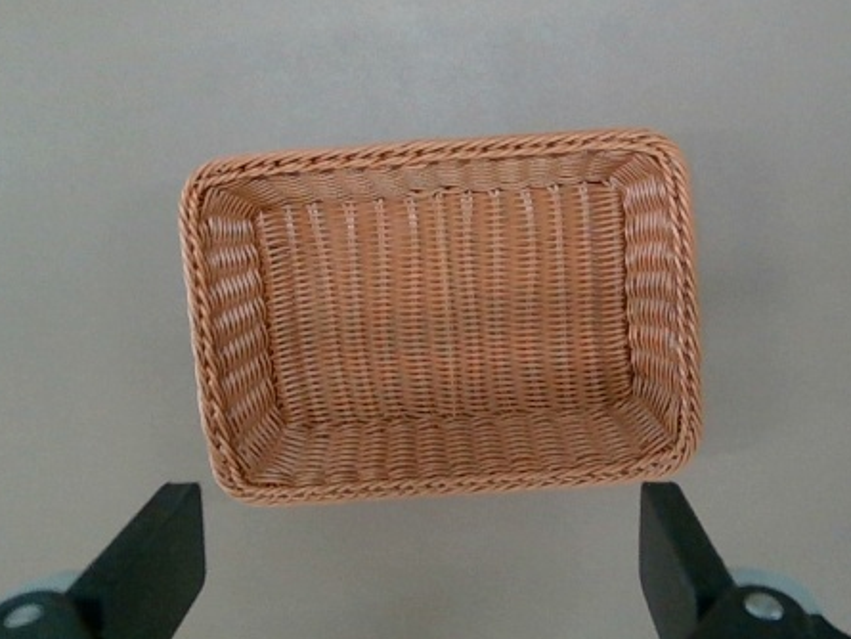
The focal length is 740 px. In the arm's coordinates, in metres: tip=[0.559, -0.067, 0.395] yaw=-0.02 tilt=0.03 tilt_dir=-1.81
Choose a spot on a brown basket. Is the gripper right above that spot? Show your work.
Brown basket: at (433, 316)
Where the gripper would land: (461, 239)
Gap right in the picture ~ -0.023 m
Gap up in the picture ~ -0.058 m
Picture right, in the arm's axes = (cos(yaw), sin(yaw)) = (cos(-0.02), sin(-0.02)) = (1.000, -0.020)
Picture up, in the arm's axes = (-sin(yaw), cos(yaw)) = (0.020, 1.000)
Move = gap right * picture right + gap up * picture up = -0.023 * (1.000, -0.020) + (-0.058) * (0.020, 1.000) = (-0.024, -0.058) m
Goal = tip + move = (0.559, -0.067) + (-0.024, -0.058) = (0.535, -0.125) m
Distance to move = sqrt((-0.024)**2 + (-0.058)**2) = 0.063 m
Lined up (within 0.02 m)? 0.063 >= 0.02, so no
